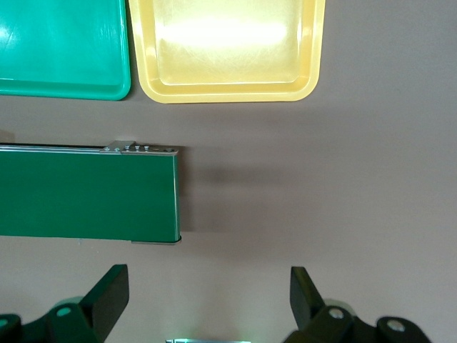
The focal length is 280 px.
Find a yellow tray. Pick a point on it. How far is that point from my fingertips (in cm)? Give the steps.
Where the fingertips would meet: pixel (212, 273), depth ≈ 16.4 cm
Yellow tray: pixel (203, 50), depth ≈ 41.6 cm
Forward = object depth - fingertip depth = 41.6 - 16.4 = 25.2 cm
Right of the fingertips ≈ -2.9 cm
Down from the fingertips ≈ -24.4 cm
Total distance = √(forward² + right² + down²) = √(25.2² + (-2.9)² + (-24.4)²) = 35.2 cm
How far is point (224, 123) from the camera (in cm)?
45.6
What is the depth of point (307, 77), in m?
0.407
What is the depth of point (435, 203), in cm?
50.0
